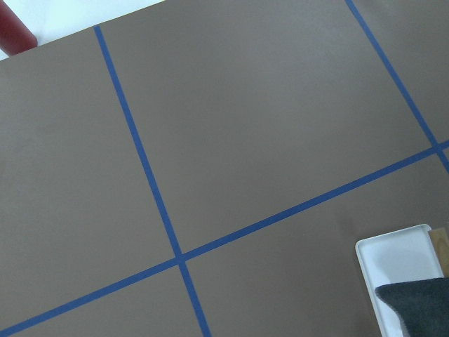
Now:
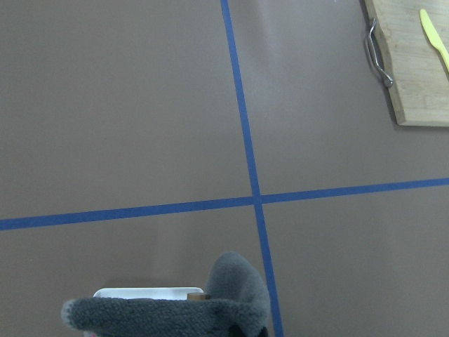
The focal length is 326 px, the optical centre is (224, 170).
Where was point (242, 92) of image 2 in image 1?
[391, 68]
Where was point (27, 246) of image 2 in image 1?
[298, 228]
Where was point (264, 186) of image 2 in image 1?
[439, 136]
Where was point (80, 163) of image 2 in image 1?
[303, 164]
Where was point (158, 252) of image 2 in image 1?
[382, 208]
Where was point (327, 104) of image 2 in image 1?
out of view
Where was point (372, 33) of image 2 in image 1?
out of view
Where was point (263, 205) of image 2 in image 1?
[443, 151]
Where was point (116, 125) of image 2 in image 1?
[314, 129]
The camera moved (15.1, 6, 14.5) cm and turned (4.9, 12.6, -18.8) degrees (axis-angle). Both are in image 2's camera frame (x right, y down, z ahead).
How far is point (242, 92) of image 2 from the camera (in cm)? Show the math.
Same point in image 1: (391, 68)
Lens distortion: small
With the camera's turn undone = (391, 68) rotated by (-4.9, -12.6, 18.8) degrees = (324, 147)
Disparity in x = 324 - 242 = 82 px
Pixels from centre = 324 - 224 = 100 px
Depth = (focal length · move right - pixels from centre · move ahead) / disparity = (326 · 15.1 - 100 · 14.5) / 82 = (4922.6 - 1450) / 82 = 3472.6 / 82 = 42.3 cm
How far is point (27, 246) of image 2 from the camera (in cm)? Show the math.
Same point in image 1: (298, 228)
Lens distortion: small
With the camera's turn undone = (298, 228) rotated by (-4.9, -12.6, 18.8) degrees = (200, 265)
Disparity in x = 200 - 27 = 173 px
Pixels from centre = 200 - 224 = -24 px
Depth = (focal length · move right - pixels from centre · move ahead) / disparity = (326 · 15.1 - (-24) · 14.5) / 173 = (4922.6 - (-348)) / 173 = 5270.6 / 173 = 30.5 cm
